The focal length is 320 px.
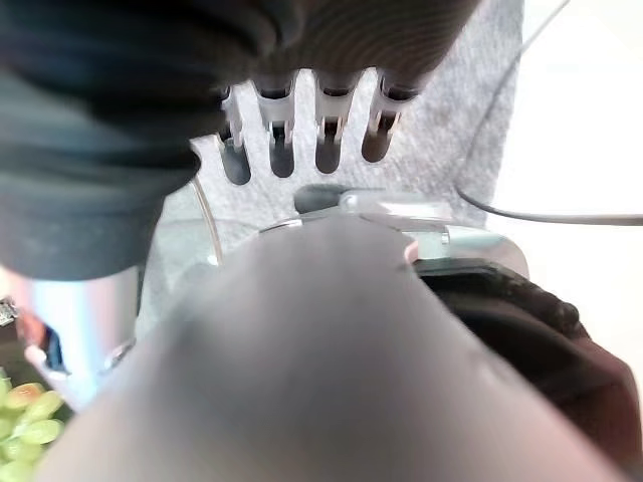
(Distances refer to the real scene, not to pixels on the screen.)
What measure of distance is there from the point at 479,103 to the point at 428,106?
93mm

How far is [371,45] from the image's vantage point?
7.6 cm

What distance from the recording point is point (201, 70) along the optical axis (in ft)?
0.151

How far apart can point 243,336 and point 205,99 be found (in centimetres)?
4.9

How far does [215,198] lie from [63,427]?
0.440 m

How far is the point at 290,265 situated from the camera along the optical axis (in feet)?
0.326

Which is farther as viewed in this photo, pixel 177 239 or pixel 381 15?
pixel 177 239

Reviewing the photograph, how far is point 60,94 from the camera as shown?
4.1cm

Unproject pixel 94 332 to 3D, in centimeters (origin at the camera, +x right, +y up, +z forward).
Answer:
(-5.5, -2.0, 8.4)

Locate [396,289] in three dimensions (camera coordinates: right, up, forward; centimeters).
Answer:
(2.6, -1.0, 9.1)

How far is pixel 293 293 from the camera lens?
87mm

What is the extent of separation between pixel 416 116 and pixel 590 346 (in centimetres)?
60.8

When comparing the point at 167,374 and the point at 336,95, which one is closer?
the point at 167,374

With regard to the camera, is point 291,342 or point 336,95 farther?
point 336,95

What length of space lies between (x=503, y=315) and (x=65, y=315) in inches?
4.53

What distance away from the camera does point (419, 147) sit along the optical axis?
616 mm

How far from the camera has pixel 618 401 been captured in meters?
0.072

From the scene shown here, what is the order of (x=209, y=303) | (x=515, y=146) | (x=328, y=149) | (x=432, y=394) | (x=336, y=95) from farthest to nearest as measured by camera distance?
1. (x=515, y=146)
2. (x=328, y=149)
3. (x=336, y=95)
4. (x=209, y=303)
5. (x=432, y=394)

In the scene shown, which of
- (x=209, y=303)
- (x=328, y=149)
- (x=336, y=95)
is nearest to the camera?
(x=209, y=303)

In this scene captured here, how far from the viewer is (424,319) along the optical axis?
0.262 feet

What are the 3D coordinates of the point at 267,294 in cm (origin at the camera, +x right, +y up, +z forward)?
(-1.0, -1.0, 8.6)

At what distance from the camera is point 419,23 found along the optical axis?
0.230 ft

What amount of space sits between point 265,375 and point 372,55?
80 millimetres
